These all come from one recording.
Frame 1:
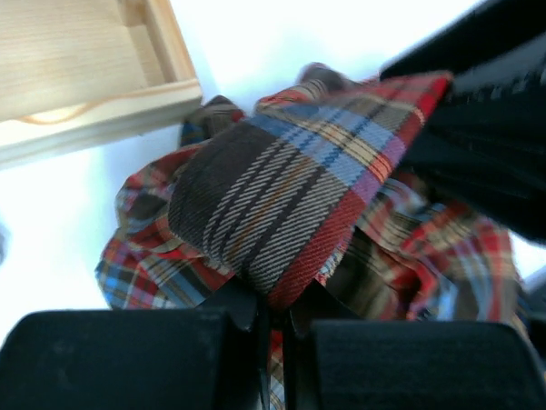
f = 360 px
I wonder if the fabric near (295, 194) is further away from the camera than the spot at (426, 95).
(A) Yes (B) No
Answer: (B)
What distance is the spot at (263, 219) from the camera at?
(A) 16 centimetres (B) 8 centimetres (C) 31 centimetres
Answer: (B)
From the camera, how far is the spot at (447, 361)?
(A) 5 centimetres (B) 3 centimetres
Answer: (B)
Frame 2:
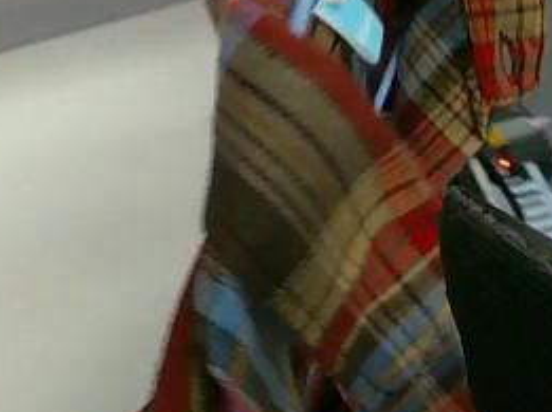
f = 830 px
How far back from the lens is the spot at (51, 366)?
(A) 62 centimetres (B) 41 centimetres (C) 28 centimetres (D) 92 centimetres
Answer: (A)
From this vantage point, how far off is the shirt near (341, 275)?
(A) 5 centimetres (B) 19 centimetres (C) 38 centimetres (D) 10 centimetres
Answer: (B)
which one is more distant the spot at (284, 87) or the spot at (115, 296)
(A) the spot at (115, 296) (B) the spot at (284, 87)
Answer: (A)
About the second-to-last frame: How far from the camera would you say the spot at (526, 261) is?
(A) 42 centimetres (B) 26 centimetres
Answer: (A)
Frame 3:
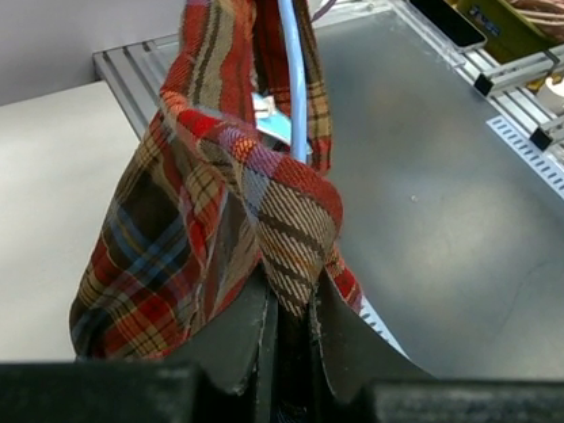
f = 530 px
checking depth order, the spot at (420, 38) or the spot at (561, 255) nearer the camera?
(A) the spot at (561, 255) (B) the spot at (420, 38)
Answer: (A)
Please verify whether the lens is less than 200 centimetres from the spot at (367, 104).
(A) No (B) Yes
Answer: (B)
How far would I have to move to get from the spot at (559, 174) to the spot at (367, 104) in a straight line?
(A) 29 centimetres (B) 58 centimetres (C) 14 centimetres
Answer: (A)
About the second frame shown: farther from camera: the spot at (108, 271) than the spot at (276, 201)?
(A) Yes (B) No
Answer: (A)
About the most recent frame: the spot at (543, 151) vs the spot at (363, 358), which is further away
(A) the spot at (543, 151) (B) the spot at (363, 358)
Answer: (A)
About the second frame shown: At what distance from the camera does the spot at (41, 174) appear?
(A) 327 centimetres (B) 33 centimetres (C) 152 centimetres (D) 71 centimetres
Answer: (D)
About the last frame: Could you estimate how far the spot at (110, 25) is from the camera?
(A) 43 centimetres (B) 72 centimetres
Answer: (B)
